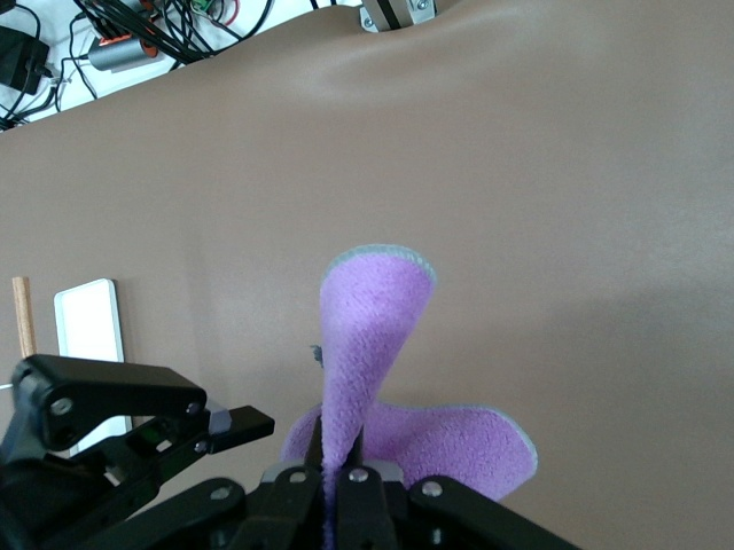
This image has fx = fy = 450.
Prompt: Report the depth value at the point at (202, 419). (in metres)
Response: 0.263

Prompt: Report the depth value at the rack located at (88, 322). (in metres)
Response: 0.591

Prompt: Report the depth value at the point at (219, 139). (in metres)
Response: 0.542

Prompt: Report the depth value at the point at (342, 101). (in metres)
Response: 0.487

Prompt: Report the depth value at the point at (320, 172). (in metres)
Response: 0.492

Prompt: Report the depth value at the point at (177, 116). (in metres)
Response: 0.566

